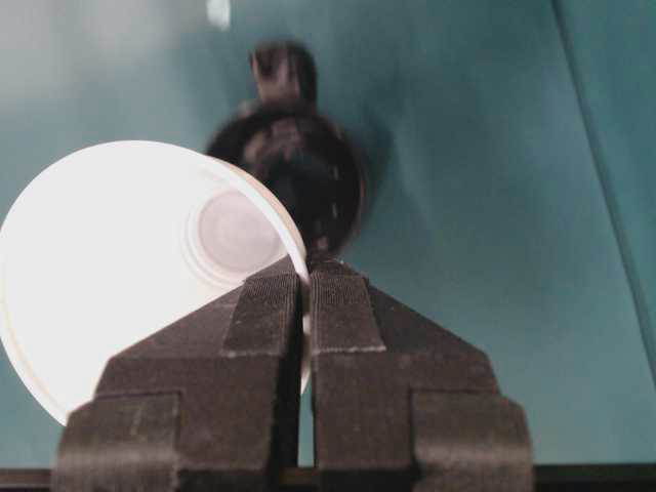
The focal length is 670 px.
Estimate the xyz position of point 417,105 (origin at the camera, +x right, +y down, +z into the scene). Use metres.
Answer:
(0.047, -0.075, 0.332)

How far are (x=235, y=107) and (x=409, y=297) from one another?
13.4 cm

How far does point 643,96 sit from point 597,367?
0.435 feet

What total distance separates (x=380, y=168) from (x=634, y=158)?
122 mm

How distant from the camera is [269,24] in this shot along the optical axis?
341mm

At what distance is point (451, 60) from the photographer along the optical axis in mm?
328

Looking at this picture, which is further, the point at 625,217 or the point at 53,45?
the point at 53,45

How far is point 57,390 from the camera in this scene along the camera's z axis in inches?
6.61

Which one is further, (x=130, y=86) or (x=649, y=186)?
(x=130, y=86)

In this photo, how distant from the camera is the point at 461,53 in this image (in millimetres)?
326

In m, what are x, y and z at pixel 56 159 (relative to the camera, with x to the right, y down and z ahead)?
(-0.147, -0.053, 0.368)

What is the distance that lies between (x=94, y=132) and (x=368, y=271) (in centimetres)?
16.7

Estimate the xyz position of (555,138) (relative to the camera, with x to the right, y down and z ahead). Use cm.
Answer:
(11.2, -5.7, 32.3)

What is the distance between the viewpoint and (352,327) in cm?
10.3

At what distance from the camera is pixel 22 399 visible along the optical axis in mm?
385

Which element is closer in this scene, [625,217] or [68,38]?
[625,217]

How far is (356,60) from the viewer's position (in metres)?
0.335

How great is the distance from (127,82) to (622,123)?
0.252 meters

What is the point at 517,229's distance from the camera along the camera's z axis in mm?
330

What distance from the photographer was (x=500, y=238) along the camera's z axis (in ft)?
1.090

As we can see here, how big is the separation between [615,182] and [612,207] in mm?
12
